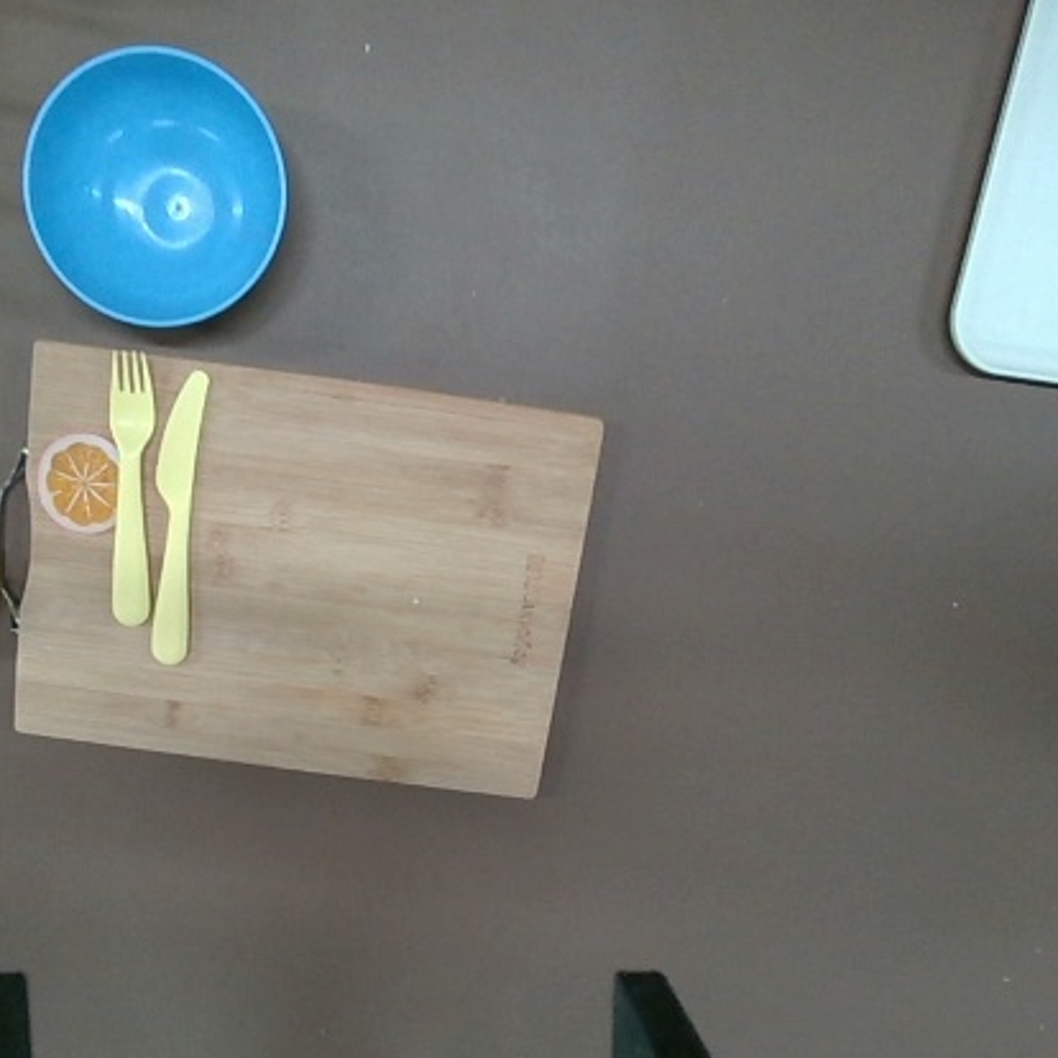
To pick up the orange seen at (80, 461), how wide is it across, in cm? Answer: 4.7cm
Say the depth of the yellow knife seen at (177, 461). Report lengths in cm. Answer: 57.4cm
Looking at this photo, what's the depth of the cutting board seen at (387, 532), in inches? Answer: 23.1in
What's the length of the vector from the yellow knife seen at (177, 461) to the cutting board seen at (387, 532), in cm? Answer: 12.9cm
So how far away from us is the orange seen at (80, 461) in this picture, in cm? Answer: 57.4cm
